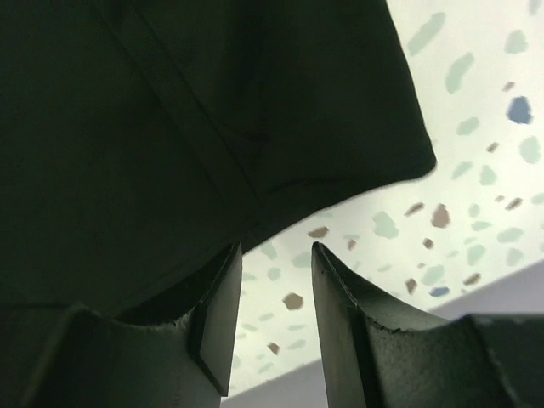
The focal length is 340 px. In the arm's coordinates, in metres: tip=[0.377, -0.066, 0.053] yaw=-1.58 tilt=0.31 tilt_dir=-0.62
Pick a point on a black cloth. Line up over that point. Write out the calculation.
Black cloth: at (174, 129)
Spot straight below the gripper: (262, 197)
Error right in the image ≈ -0.039 m
Error up in the image ≈ 0.043 m
Image right, in the arm's axes = (cos(yaw), sin(yaw)) = (cos(-1.58), sin(-1.58)) = (-0.009, -1.000)
Image up, in the arm's axes = (-sin(yaw), cos(yaw)) = (1.000, -0.009)
Move = error right * image right + error up * image up = -0.039 * (-0.009, -1.000) + 0.043 * (1.000, -0.009) = (0.043, 0.039) m
Goal = tip + move = (0.377, -0.066) + (0.043, 0.039) = (0.420, -0.027) m
Length of the move = sqrt(0.043^2 + 0.039^2) = 0.058 m
Lined up already (within 0.02 m)? 0.058 >= 0.02, so no
